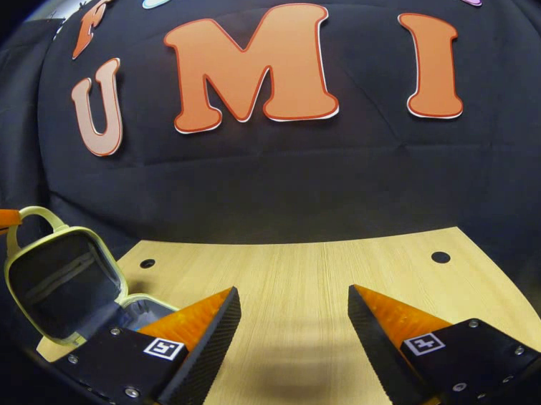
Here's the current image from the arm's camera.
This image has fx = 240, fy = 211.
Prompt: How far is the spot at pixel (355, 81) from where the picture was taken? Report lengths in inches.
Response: 14.4 in

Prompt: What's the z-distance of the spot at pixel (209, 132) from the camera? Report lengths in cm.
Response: 47.3 cm

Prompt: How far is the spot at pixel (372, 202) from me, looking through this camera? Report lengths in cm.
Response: 52.7 cm

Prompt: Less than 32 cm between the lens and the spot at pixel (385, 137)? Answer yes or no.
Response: no

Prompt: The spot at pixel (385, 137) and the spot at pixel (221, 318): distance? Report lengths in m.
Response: 0.473 m

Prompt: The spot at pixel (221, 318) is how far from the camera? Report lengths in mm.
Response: 112 mm

